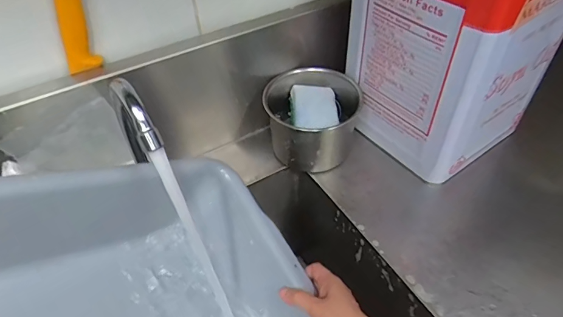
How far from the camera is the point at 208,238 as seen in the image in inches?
21.90

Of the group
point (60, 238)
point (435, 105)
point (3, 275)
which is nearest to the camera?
point (3, 275)

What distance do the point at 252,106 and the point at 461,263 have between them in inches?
15.80

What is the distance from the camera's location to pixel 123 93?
0.374 meters

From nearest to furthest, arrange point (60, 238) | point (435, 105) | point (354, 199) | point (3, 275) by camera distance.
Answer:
point (3, 275)
point (60, 238)
point (435, 105)
point (354, 199)

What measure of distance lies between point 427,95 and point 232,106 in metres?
0.378

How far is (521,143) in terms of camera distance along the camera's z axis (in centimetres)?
110.5

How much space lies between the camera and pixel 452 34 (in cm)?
46.0

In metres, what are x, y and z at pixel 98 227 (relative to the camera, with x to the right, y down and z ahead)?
(-0.239, 0.091, 0.511)

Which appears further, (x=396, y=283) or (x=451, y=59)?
(x=396, y=283)

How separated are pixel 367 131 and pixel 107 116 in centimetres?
42.2

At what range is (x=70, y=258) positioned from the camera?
0.487 meters

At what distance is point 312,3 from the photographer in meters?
0.678

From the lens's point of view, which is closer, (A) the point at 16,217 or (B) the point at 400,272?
(A) the point at 16,217

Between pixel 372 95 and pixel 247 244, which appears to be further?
pixel 372 95

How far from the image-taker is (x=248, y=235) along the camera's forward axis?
1.699 feet

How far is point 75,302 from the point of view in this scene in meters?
0.466

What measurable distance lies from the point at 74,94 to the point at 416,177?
50.8 cm

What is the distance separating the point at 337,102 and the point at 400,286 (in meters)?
0.313

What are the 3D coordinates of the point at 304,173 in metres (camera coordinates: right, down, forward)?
(0.040, 0.025, 0.658)

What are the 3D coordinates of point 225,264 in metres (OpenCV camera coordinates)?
(-0.078, 0.148, 0.541)

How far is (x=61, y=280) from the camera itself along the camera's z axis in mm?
472

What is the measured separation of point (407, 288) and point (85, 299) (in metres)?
0.406
